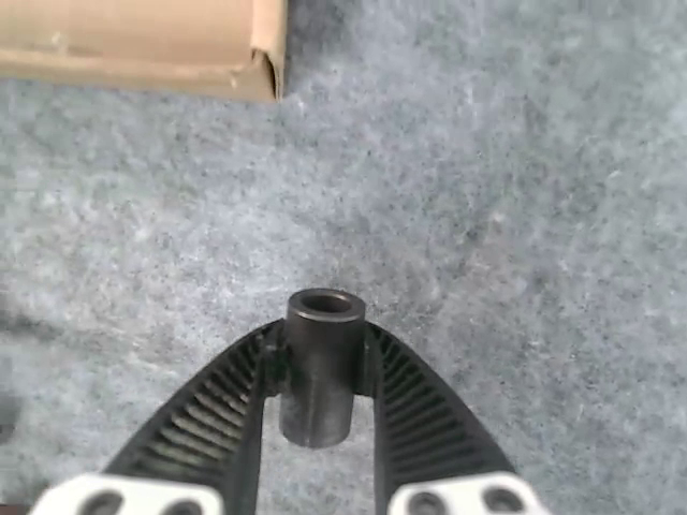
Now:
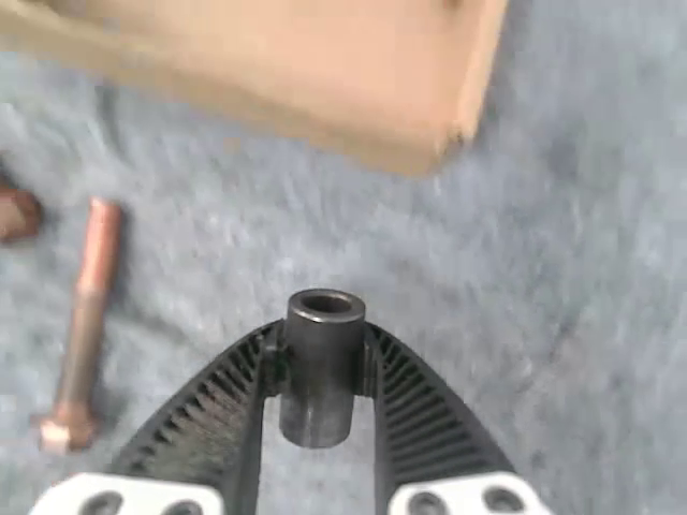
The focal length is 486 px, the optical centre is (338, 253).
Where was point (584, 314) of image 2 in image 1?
[493, 217]
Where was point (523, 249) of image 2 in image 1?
[413, 156]
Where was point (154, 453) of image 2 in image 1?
on the gripper
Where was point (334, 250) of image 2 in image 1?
[198, 206]
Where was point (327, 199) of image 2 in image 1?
[174, 147]
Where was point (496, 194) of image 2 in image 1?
[371, 96]
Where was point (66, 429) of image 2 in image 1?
out of view
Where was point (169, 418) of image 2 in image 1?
on the gripper
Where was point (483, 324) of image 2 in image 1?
[382, 252]
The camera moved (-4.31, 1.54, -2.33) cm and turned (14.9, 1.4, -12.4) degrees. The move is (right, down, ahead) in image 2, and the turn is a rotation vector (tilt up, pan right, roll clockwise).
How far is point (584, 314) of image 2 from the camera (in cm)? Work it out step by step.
Match in image 1: (493, 217)
Lens distortion: small
Without the rotation = (493, 217) rotated by (-14.9, -1.4, 12.4) degrees = (474, 377)
Shift in x = 474 - 584 = -110 px
Pixels from centre = 474 - 338 = 136 px
Depth = (focal length * move right - pixels from centre * move ahead) / shift = (486 * (-4.31) - 136 * (-2.33)) / (-110) = (-2094.66 - (-316.88)) / (-110) = -1777.78 / (-110) = 16.2 cm
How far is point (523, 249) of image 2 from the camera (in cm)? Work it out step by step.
Match in image 1: (413, 156)
Lens distortion: small
Without the rotation = (413, 156) rotated by (-14.9, -1.4, 12.4) degrees = (405, 300)
Shift in x = 405 - 523 = -118 px
Pixels from centre = 405 - 338 = 67 px
Depth = (focal length * move right - pixels from centre * move ahead) / shift = (486 * (-4.31) - 67 * (-2.33)) / (-118) = (-2094.66 - (-156.11)) / (-118) = -1938.55 / (-118) = 16.4 cm
